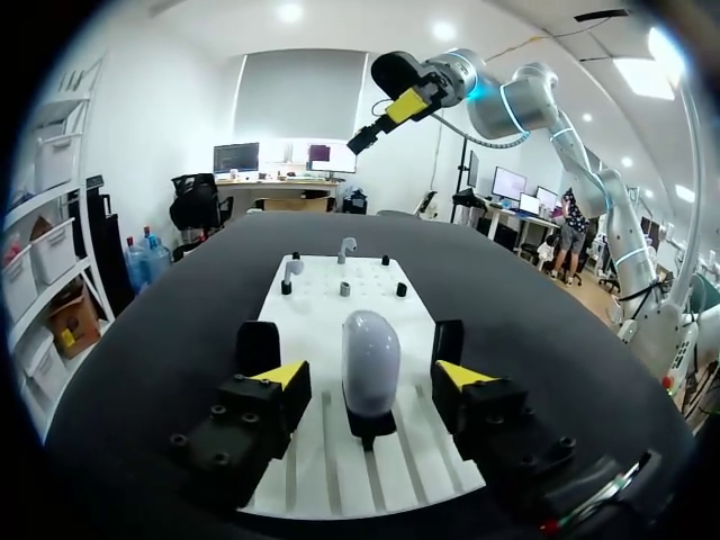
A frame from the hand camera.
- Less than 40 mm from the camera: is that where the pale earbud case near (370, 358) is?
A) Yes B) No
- B)
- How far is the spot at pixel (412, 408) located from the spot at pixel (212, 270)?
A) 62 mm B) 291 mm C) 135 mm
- B)
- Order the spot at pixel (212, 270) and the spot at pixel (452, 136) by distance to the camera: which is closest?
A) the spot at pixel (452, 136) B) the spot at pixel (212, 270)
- B)
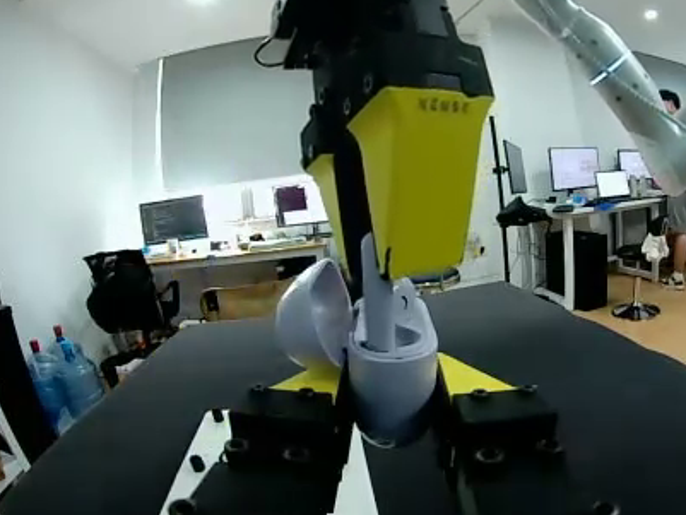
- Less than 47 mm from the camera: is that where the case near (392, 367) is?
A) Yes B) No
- B)
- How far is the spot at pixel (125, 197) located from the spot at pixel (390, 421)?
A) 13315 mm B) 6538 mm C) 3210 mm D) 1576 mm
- C)
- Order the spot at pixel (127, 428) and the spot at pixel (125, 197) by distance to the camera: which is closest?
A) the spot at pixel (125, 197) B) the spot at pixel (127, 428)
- B)
